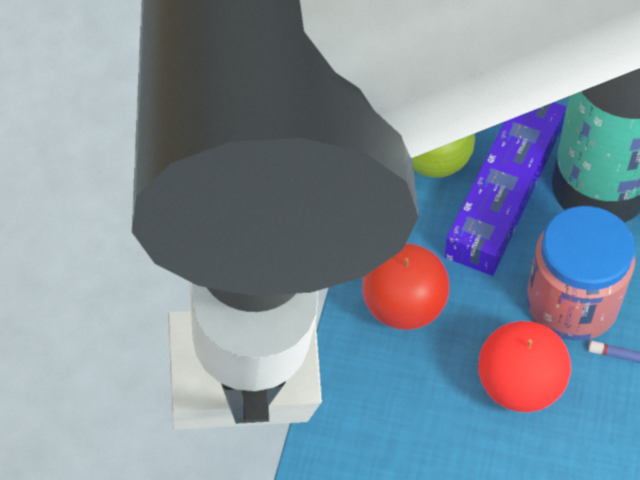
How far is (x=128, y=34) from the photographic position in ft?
6.686

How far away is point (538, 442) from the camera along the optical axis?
98.1 centimetres

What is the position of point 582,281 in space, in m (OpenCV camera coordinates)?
(0.205, 0.032, 0.949)

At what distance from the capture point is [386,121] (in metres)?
0.414

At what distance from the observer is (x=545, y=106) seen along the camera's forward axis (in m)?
1.119

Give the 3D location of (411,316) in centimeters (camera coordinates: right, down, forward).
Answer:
(7.5, 6.3, 99.6)

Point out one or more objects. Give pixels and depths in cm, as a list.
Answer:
- jar (580, 272): 95.1 cm

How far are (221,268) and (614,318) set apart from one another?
638 mm

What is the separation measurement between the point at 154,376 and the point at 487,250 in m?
0.777

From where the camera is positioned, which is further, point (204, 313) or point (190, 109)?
point (204, 313)

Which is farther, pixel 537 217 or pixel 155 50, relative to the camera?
pixel 537 217

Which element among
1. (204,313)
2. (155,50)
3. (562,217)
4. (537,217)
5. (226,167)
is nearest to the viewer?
(226,167)

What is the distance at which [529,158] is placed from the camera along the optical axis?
108.9 cm

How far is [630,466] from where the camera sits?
38.07 inches

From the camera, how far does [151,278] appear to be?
5.842 ft

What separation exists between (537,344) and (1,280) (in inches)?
41.42

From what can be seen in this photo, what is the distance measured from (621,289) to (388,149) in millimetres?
606

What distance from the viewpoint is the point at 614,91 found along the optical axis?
938 millimetres
